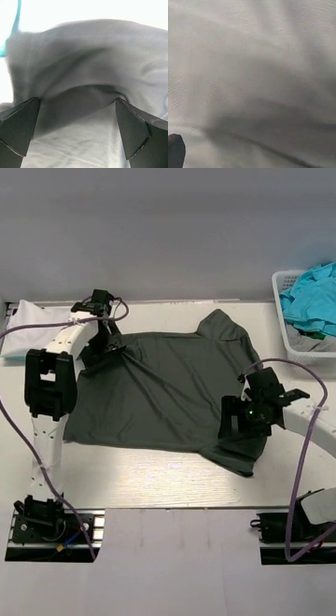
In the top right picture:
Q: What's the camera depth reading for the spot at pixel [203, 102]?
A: 7.5 in
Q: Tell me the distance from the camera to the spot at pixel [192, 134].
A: 8.0 in
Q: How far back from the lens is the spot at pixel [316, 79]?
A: 6.1 in
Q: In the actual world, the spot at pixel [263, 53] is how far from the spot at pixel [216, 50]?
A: 1.0 in
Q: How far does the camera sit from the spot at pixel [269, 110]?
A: 6.8 in
